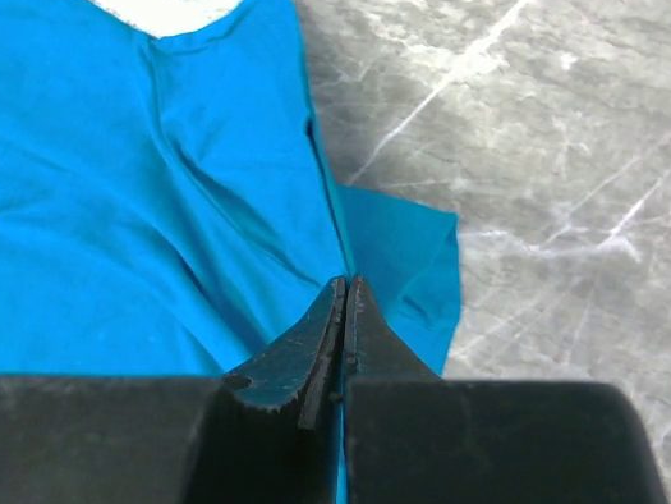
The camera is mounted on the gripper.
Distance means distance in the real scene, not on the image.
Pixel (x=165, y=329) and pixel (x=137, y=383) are 255 mm apart.
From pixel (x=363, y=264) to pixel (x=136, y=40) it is 157 mm.
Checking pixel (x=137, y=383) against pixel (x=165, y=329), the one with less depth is pixel (x=137, y=383).
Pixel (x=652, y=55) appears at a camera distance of 232 mm.
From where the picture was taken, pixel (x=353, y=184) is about 257 mm away.
